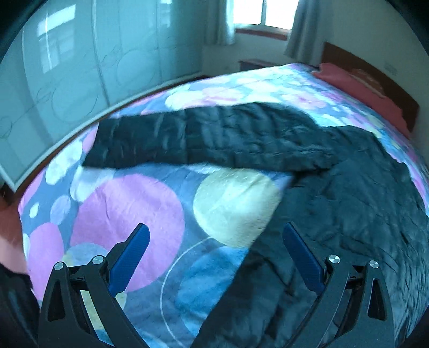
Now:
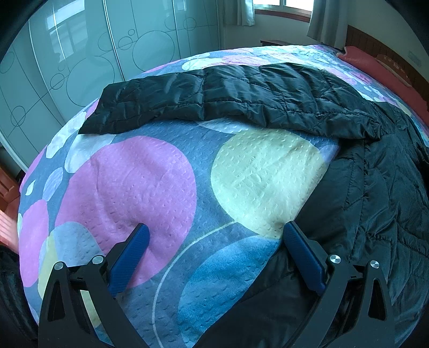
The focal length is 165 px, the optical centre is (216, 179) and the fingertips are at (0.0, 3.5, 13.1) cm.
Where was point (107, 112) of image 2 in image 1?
[106, 148]
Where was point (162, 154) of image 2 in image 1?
[157, 190]
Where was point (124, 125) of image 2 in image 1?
[122, 163]
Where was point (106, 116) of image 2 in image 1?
[105, 153]
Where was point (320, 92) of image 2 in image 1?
[281, 132]
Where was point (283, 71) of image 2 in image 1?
[252, 112]
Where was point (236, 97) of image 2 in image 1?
[211, 144]
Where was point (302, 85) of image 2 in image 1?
[266, 127]
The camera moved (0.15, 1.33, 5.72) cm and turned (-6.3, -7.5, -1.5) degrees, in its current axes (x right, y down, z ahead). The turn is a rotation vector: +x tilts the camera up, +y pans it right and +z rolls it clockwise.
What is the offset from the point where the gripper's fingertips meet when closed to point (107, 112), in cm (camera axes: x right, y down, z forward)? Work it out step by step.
Same point in image 1: (106, 148)
Lens distortion: too large to triangulate
Depth by eye ≈ 17.7 cm
Right of the camera ≈ -15.1 cm
Down from the camera ≈ -9.3 cm
From the fingertips = (right, down, depth) − fingertips = (-15.1, -9.3, 17.7) − (0.0, 3.5, 13.1) = (-15.1, -12.8, 4.6) cm
Between the fingers? no
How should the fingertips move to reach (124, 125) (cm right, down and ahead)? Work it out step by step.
Same point in image 1: (122, 163)
Lens distortion: too large to triangulate
Depth by eye ≈ 16.7 cm
Right of the camera ≈ -11.2 cm
Down from the camera ≈ -6.5 cm
From the fingertips = (right, down, depth) − fingertips = (-11.2, -6.5, 16.7) − (0.0, 3.5, 13.1) = (-11.2, -10.0, 3.6) cm
Between the fingers? no
